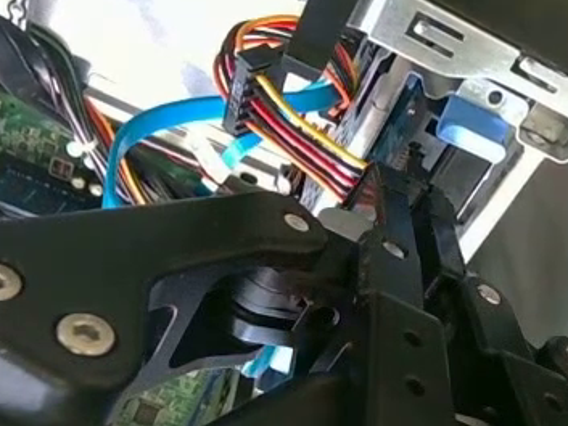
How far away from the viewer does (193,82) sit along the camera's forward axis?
32.2 centimetres

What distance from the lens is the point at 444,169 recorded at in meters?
0.16

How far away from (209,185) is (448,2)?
0.18 m

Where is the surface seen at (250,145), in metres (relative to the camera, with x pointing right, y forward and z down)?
(-0.012, 0.252, -0.026)

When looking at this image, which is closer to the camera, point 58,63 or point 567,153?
point 567,153

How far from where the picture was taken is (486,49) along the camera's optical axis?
127mm

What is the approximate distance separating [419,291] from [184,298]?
0.04 metres

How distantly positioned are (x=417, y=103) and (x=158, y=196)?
15.2 cm

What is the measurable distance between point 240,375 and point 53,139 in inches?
6.04

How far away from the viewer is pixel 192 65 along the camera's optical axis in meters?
0.32

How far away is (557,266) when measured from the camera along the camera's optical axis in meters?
0.22

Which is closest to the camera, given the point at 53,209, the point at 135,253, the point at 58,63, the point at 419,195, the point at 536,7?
the point at 135,253

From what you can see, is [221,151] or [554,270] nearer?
[554,270]

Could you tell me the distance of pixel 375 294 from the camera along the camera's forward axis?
0.10 meters

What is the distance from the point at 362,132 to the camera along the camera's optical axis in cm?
16.8

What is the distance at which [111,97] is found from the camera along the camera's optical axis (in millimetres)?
331

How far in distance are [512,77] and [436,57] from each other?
0.02 metres

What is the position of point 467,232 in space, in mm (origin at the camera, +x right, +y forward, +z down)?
(50, 168, 5)

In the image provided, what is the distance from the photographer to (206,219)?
0.10 metres

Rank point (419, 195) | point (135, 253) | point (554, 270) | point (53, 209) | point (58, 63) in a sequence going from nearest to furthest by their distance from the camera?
point (135, 253)
point (419, 195)
point (554, 270)
point (58, 63)
point (53, 209)

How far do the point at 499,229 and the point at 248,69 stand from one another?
182 millimetres

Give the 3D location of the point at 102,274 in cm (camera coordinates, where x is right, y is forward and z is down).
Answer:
(-2.3, 8.6, 0.8)

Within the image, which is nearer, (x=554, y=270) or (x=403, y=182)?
(x=403, y=182)
